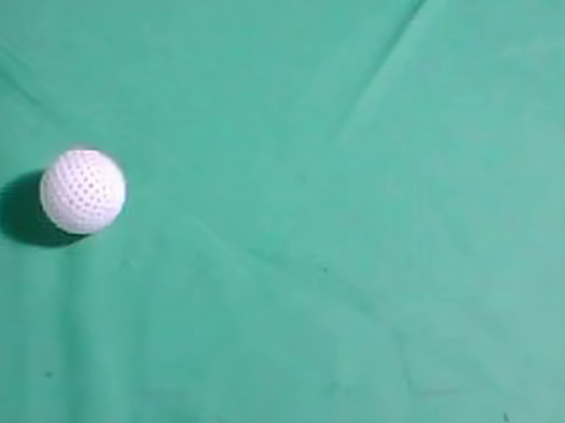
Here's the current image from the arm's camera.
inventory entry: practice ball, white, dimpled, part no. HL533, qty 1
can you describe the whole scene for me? a single white, dimpled ball sits toward the left side of a plain green surface that looks like cloth. it casts a dark shadow to its lower left, and the surface has a few faint creases and small dark specks. nothing else is in view.
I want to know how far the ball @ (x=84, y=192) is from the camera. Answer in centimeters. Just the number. 45.8
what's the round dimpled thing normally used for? it looks like a golf ball, which is normally hit with a club when playing or practising golf.
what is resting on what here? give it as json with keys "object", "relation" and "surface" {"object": "white ball", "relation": "on", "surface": "green cloth"}
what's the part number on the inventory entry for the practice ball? HL533
